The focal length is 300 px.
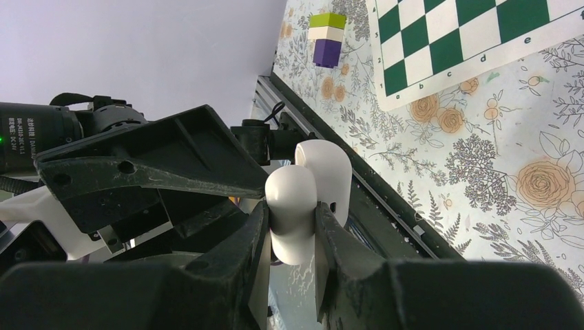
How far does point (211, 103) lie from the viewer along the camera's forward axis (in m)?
0.829

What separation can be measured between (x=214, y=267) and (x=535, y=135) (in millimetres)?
295

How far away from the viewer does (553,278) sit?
0.032 meters

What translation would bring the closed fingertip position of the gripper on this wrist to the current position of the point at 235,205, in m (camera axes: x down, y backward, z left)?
(0.011, -0.088, 0.047)

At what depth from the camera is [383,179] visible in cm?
41.9

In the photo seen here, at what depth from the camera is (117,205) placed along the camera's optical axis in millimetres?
194

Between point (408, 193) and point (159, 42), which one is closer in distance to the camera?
point (408, 193)

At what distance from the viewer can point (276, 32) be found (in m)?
0.783

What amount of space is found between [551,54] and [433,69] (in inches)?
4.38

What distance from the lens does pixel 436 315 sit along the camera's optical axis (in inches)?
1.17

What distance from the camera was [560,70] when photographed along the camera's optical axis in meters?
0.236

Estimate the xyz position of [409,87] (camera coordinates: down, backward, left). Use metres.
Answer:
(-0.101, -0.369, -0.143)

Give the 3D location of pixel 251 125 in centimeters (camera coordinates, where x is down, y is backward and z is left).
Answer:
(-7.9, -55.2, 8.1)

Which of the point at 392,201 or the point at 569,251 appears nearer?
the point at 569,251

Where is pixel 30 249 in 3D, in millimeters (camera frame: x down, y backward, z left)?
(50, -182, 163)

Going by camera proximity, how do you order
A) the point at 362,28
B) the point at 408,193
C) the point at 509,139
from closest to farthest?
the point at 509,139 → the point at 408,193 → the point at 362,28

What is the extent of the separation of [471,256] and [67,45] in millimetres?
819

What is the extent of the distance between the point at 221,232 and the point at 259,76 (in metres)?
0.691

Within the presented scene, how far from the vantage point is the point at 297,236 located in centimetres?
13.9

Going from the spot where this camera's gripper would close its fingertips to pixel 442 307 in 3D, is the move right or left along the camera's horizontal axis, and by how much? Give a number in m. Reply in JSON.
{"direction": "right", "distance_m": 0.016}

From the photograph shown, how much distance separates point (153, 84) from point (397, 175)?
638mm

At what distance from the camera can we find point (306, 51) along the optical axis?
0.598m

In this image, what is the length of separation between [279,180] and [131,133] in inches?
4.20

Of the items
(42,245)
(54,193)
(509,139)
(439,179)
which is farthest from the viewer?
(439,179)

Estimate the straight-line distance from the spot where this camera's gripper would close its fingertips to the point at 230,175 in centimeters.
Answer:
4.2

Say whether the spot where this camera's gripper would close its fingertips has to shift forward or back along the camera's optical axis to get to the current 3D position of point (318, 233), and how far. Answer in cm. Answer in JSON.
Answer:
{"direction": "back", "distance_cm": 3.4}

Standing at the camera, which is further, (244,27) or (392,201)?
(244,27)
